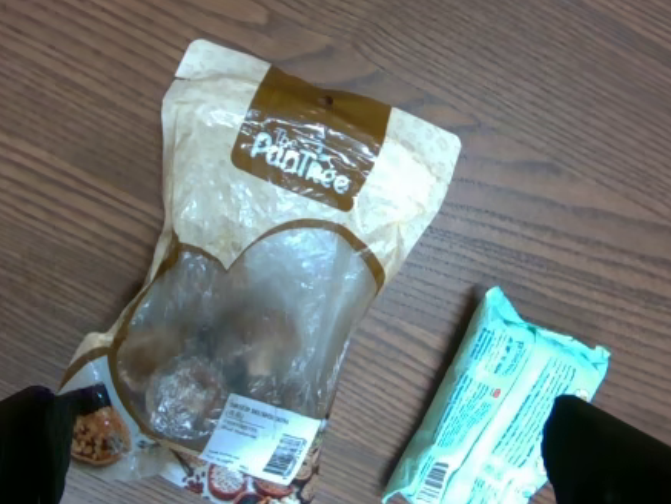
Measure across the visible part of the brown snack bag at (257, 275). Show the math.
Physical size: about 20.9 cm
Opposite edges: (182, 486), (324, 91)
Size in pixels = sqrt((324 - 182)^2 + (486 - 91)^2) = 420 px
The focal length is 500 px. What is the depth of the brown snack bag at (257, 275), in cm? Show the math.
Distance = focal length * physical size / size in pixels = 500 * 20.9 / 420 = 24.9 cm
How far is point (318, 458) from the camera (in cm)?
25.9
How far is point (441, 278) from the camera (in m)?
0.280
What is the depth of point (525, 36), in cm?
28.2
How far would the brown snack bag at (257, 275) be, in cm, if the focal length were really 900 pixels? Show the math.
Distance = focal length * physical size / size in pixels = 900 * 20.9 / 420 = 44.8 cm
